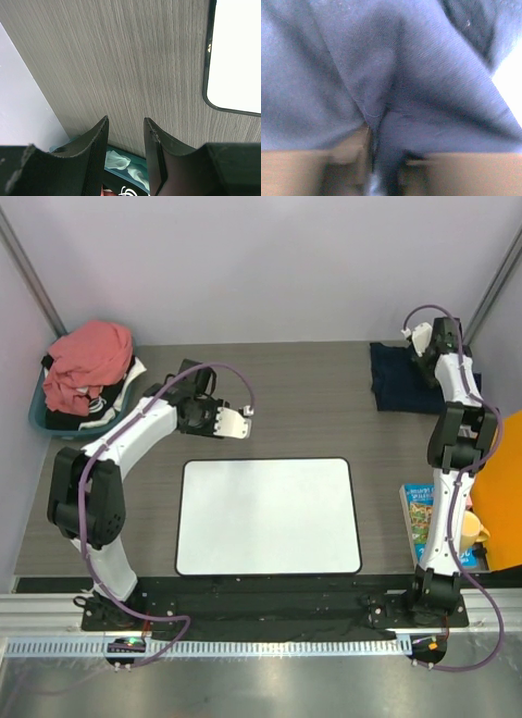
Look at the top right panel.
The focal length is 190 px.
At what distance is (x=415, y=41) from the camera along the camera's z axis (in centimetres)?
10.0

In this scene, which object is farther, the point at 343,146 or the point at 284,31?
the point at 284,31

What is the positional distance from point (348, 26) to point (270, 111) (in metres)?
0.07

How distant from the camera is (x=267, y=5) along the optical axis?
105 mm

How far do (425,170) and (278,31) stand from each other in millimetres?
112

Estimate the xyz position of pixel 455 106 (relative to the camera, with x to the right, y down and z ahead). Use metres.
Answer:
(0.033, 0.004, 0.097)

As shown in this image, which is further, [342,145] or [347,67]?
[347,67]

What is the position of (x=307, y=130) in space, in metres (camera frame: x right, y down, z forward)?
(-0.053, 0.021, 0.116)

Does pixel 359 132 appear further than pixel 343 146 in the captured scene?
Yes

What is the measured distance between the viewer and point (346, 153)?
77mm

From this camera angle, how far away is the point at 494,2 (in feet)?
0.39

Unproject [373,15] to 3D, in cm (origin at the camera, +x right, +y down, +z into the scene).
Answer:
(-1.0, -4.6, 10.3)

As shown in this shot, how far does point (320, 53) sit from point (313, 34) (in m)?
0.01

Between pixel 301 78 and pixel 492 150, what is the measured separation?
0.364 feet

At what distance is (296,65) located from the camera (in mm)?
112

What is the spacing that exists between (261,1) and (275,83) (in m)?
0.05

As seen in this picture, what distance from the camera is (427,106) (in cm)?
10.5

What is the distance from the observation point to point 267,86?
0.11 meters

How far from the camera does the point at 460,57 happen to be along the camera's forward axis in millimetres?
96

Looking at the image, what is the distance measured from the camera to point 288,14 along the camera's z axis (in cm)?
10.9

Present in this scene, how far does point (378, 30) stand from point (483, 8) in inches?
2.73
